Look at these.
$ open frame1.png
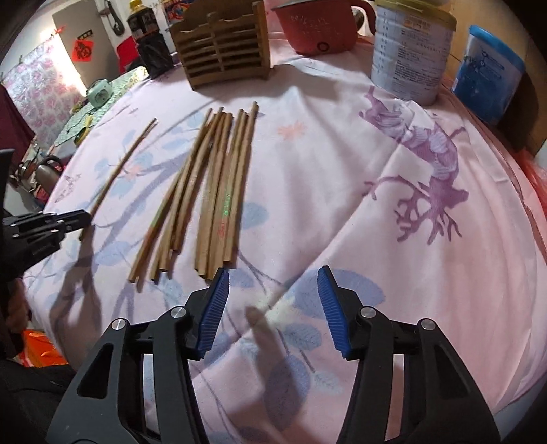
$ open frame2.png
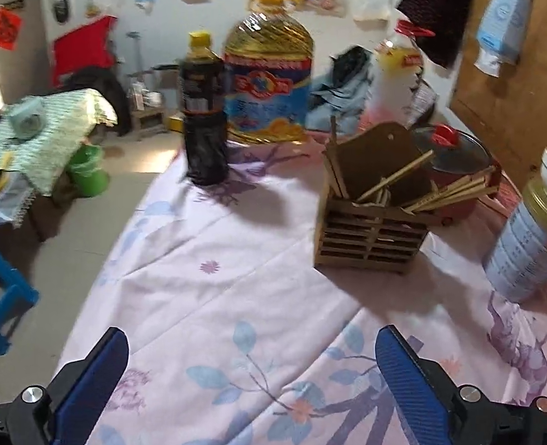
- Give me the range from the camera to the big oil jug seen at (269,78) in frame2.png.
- 49.1 cm
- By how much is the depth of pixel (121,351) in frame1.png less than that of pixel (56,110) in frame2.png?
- 130.6 cm
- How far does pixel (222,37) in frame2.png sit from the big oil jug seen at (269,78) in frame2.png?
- 214.7 cm
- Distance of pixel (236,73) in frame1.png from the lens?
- 28.2 cm
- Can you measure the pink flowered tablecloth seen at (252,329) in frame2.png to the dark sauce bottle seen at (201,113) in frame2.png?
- 32.9 cm
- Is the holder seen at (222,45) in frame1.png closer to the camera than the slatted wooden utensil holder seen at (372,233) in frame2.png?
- yes
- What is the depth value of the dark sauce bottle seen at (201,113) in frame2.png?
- 45.7 cm
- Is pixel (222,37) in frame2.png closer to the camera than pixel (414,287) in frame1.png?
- no
